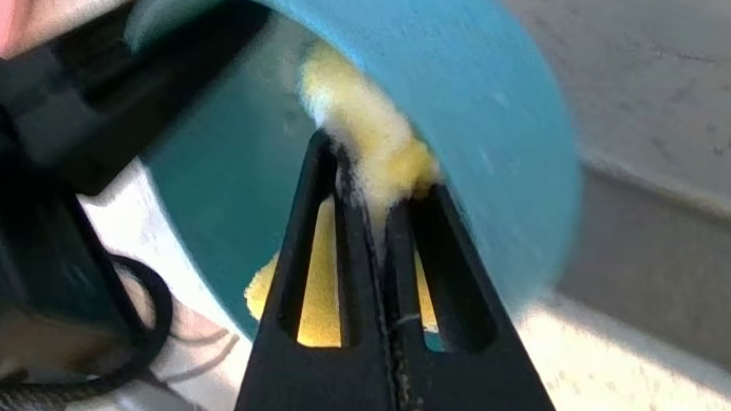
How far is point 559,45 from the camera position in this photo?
1.577 feet

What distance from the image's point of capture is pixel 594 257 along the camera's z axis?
18.88 inches

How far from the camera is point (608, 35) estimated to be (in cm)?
46.5

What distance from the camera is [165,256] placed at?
0.39 metres

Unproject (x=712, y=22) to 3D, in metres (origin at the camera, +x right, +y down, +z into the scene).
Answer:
(0.217, -0.116, 0.440)

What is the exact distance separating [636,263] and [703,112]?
10.7 cm

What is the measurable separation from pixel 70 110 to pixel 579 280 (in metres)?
0.39

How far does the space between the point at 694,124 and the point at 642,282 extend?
0.11 metres

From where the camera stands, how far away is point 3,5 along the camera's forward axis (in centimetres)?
39.6

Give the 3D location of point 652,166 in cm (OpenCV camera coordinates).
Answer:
(19.2, -2.7, 47.2)

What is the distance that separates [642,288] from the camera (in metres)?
0.46

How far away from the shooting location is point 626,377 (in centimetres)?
31.1

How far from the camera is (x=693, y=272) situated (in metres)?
0.46

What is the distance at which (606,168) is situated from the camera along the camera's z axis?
485 mm

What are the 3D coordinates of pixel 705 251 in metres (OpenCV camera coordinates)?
(0.219, 0.030, 0.461)
